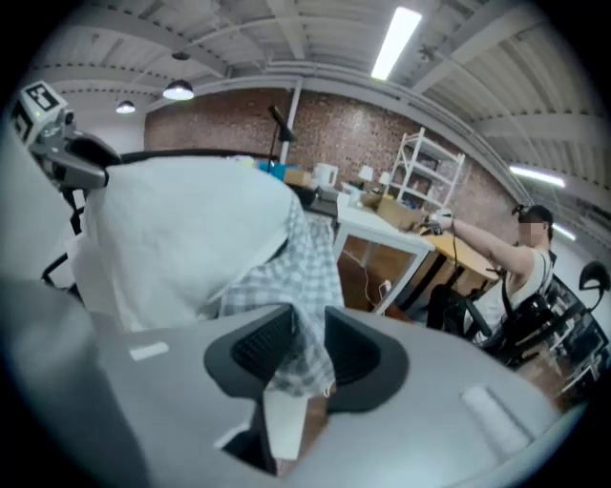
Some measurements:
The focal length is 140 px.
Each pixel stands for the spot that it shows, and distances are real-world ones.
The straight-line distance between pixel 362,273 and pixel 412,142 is 2.41 meters.
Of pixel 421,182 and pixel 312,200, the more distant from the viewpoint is pixel 421,182.
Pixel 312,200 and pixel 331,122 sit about 2.46 meters from each other.
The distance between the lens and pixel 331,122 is 2.24 meters.
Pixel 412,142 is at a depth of 1.89 meters.
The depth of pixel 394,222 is 0.78 meters.
